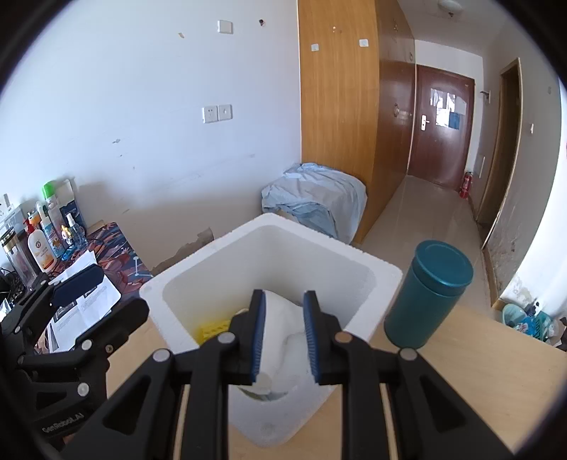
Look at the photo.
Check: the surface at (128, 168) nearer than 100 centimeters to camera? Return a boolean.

true

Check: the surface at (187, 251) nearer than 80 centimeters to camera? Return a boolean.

false

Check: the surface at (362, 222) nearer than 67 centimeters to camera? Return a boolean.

false

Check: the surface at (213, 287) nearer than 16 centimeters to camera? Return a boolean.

false

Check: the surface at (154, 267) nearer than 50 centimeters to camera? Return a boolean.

false

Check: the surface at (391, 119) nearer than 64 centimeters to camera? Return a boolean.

false

